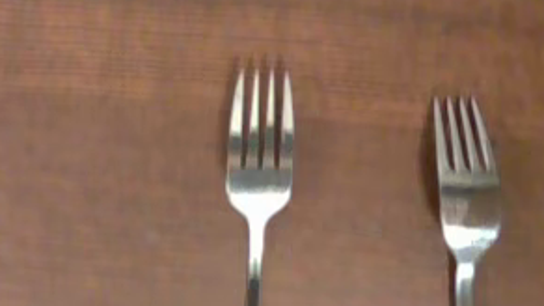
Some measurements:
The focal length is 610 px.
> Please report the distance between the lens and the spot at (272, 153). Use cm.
24.7cm
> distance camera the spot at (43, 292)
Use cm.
24.3cm
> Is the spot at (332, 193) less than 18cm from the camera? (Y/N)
N
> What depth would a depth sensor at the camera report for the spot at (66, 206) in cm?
24.5cm
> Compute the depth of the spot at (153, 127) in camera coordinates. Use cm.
24.8cm
